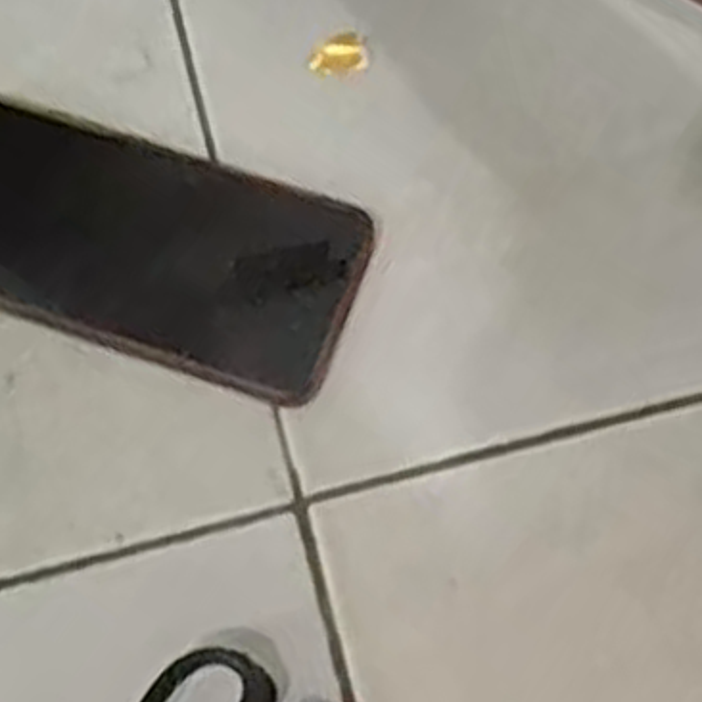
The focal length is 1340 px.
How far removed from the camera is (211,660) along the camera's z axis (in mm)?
419

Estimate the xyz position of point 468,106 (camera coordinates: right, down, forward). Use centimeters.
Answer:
(4.4, -9.1, 49.8)

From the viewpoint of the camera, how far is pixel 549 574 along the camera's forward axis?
0.44 meters

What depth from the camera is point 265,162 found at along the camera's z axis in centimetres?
49.6

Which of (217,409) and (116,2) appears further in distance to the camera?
(116,2)

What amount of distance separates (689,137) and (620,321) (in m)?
0.07

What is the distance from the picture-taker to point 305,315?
1.552 ft

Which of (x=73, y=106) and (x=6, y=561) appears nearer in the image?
(x=6, y=561)

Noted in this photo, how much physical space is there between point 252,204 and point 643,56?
0.15 meters

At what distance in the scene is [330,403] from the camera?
0.46m

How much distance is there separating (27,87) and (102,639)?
212mm

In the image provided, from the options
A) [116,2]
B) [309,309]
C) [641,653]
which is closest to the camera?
[641,653]

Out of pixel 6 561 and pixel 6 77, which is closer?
pixel 6 561

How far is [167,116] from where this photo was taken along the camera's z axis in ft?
1.66

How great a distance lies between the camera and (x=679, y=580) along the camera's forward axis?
0.44 m

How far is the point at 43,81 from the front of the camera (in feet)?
1.68

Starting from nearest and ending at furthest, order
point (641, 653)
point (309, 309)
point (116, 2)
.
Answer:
point (641, 653) → point (309, 309) → point (116, 2)

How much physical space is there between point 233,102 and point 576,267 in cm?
14.4

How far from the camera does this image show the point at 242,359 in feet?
1.54

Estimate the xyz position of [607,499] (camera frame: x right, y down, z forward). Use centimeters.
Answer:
(8.5, 4.9, 44.6)

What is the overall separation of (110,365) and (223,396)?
0.04m

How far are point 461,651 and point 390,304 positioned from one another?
0.12 m

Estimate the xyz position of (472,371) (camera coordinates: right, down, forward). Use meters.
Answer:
(0.042, 0.007, 0.465)
